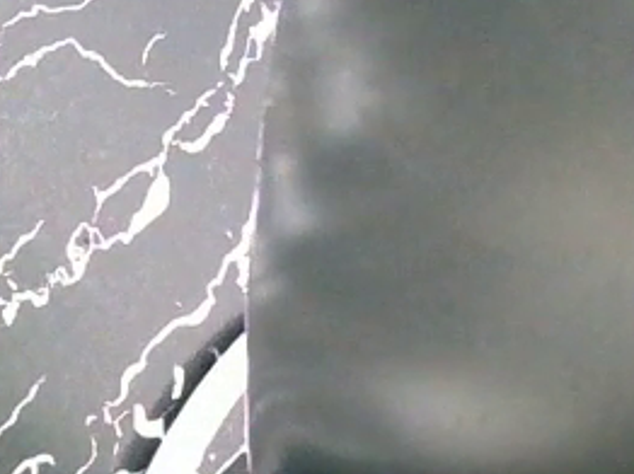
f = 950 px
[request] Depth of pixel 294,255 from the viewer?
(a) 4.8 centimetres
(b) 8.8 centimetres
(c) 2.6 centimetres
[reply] (b) 8.8 centimetres
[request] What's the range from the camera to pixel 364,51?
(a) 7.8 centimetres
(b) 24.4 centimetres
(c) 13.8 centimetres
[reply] (a) 7.8 centimetres
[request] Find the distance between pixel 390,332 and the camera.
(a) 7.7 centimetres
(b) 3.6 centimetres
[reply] (a) 7.7 centimetres
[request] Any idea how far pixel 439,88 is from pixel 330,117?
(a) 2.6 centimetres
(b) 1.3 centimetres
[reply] (b) 1.3 centimetres
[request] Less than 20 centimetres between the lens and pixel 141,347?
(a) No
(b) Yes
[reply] (a) No
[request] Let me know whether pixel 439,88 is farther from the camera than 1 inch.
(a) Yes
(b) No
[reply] (a) Yes
